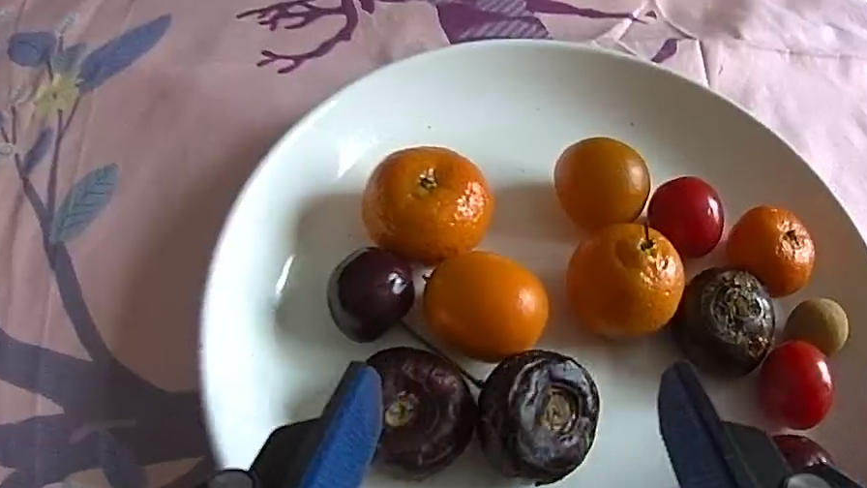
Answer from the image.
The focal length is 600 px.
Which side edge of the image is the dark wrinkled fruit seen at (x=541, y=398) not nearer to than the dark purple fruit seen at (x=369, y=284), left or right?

Left

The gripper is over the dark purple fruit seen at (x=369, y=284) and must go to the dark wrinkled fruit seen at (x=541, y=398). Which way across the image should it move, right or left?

Right

